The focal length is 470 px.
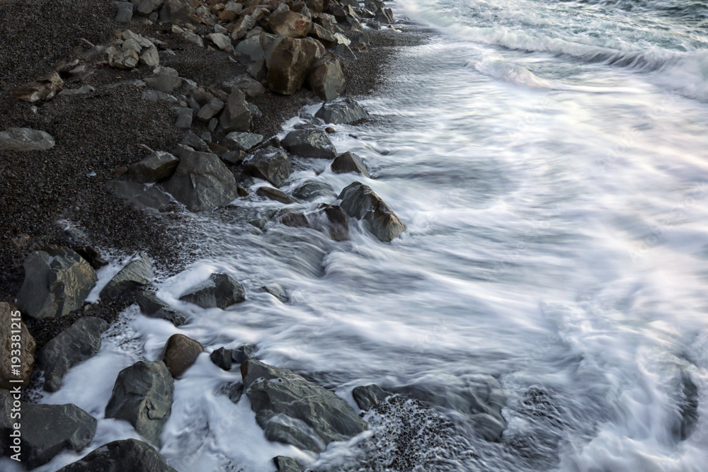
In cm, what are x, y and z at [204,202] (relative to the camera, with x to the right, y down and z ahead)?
(-119, -26, 369)

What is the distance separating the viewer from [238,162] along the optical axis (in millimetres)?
4281

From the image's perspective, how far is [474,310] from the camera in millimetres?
3135

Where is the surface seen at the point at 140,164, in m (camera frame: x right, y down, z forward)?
(-1.68, -0.56, 3.65)

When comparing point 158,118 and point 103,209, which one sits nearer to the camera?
point 103,209

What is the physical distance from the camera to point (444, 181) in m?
4.75

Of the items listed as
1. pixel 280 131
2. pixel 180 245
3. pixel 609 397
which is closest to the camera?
pixel 609 397

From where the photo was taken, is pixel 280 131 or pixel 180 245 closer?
pixel 180 245

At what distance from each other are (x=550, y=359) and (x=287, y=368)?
1492mm

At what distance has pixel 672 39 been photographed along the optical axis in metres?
7.77

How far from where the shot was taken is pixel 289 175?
436cm

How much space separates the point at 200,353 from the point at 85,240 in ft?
4.12

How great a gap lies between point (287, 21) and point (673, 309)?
19.1ft

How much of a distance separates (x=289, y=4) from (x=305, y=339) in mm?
6386

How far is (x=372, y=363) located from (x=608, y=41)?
26.4 ft

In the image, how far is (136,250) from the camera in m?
3.17

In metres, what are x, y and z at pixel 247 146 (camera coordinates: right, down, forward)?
(-1.03, -0.87, 4.48)

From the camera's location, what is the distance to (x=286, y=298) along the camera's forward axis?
10.1 ft

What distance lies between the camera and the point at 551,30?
8.91 m

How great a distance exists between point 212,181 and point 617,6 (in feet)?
33.6

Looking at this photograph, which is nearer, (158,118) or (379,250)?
(379,250)

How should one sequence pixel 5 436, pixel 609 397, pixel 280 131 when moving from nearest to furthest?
pixel 5 436, pixel 609 397, pixel 280 131

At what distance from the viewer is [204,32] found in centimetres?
657
